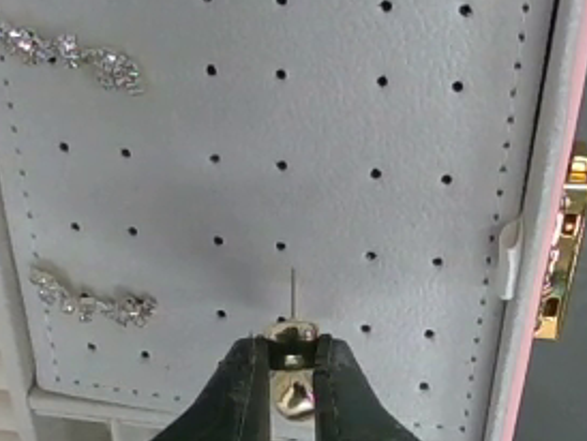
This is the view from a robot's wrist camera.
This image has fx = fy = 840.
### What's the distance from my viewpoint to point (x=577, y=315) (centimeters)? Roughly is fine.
24

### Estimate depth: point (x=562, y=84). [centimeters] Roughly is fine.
13

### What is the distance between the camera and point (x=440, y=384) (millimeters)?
161

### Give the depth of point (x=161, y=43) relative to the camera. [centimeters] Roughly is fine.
14

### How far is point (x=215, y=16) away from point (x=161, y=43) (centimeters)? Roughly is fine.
1

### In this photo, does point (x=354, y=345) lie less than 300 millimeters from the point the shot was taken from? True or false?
true

